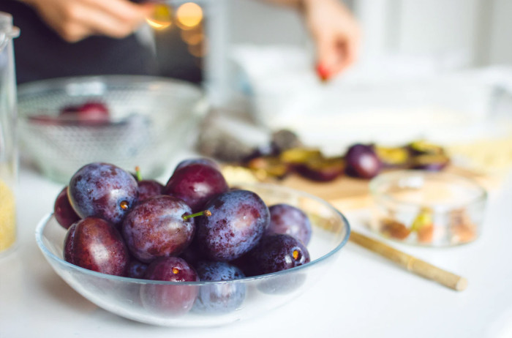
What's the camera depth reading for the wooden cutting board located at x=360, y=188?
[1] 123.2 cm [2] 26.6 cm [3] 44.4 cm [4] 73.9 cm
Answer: 4
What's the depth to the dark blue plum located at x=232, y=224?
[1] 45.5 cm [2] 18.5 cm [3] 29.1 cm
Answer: 1
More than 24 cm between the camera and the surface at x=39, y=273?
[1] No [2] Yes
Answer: 2
